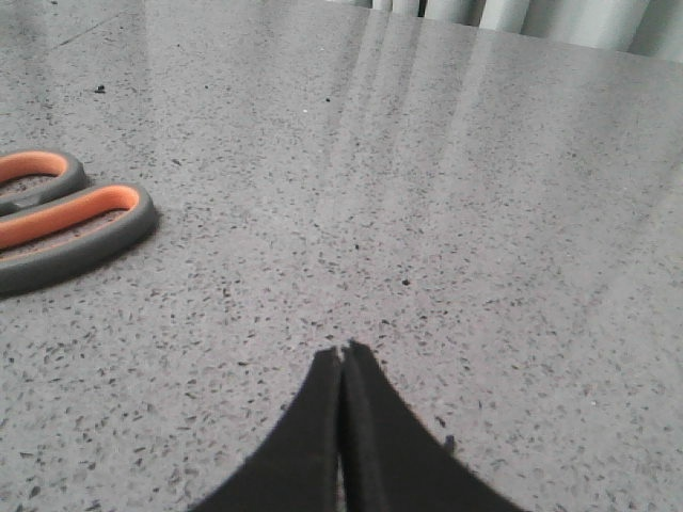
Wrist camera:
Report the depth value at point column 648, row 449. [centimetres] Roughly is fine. 17 cm
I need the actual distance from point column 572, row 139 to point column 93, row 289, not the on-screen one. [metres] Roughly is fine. 0.31 m
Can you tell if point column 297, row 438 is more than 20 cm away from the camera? no
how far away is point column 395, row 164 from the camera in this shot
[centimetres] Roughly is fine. 29 cm
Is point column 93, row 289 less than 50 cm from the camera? yes
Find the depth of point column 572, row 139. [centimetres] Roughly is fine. 36 cm
